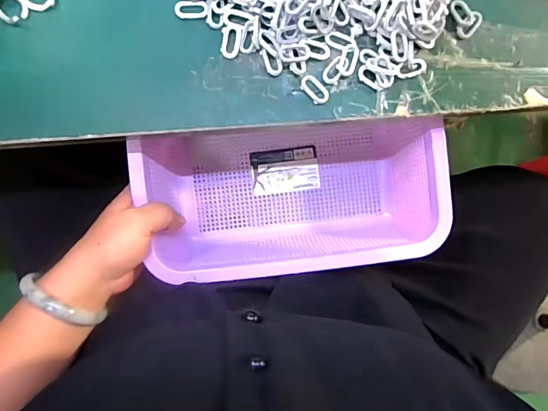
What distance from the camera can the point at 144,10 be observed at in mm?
314

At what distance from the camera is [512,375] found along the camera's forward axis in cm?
104.7

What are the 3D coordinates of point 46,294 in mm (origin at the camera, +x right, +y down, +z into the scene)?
(-166, 65, 304)

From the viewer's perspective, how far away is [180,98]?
315 millimetres

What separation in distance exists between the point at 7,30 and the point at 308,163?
0.897 feet

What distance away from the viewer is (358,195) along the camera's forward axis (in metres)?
0.430

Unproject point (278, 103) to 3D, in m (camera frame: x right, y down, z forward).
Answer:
(0.004, -0.079, 0.317)

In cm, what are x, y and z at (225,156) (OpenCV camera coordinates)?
(-4.9, -5.0, 41.9)

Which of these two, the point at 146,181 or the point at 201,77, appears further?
the point at 146,181

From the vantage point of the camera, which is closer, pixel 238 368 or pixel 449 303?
pixel 238 368

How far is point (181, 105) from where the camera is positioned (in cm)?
31.5

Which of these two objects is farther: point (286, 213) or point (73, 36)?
point (286, 213)

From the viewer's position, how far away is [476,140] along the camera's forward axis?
112.0 cm

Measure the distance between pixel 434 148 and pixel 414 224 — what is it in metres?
0.073

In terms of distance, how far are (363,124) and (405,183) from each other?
0.073 m

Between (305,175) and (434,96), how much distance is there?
0.477 feet

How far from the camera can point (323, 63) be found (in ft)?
1.046

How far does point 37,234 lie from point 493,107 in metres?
0.432

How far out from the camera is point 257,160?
41.8 cm

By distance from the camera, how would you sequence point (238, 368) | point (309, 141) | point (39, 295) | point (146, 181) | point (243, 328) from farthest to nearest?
point (309, 141) > point (146, 181) > point (39, 295) > point (243, 328) > point (238, 368)

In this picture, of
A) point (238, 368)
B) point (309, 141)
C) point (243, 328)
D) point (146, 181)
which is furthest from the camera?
point (309, 141)

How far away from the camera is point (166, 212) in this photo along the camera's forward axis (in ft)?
1.106

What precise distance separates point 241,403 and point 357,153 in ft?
0.964
